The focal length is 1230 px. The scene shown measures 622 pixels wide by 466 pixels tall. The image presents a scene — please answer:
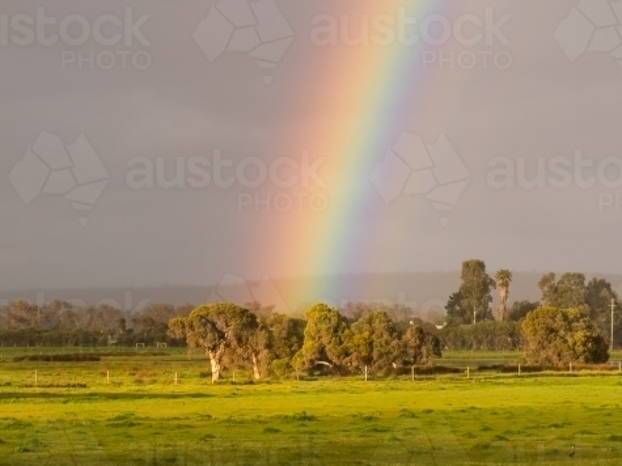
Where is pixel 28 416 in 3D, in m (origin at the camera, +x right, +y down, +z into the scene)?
(-11.94, 7.77, 52.02)

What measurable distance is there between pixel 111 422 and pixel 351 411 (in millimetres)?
11868

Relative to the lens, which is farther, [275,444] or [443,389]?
[443,389]

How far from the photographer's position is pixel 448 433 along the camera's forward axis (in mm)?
44095

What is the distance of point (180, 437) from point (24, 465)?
10.5 m

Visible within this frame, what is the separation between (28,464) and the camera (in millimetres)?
33002

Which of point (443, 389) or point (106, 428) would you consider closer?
point (106, 428)

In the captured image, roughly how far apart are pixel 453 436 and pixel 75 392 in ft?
133

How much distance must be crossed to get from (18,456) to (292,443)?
928 cm

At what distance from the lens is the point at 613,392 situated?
7187cm

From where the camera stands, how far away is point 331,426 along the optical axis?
47.5 metres

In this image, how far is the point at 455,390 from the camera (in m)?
77.1

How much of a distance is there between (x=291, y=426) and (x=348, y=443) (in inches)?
314

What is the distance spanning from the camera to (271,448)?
1508 inches

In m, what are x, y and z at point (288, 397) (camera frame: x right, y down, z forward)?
(-1.31, 9.76, 72.81)

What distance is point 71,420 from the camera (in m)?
49.9

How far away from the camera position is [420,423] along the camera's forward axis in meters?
48.6

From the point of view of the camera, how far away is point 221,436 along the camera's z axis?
1688 inches

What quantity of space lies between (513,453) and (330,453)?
5.51 m

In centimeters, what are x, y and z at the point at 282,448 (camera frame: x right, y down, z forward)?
(-89, 671, 3818)
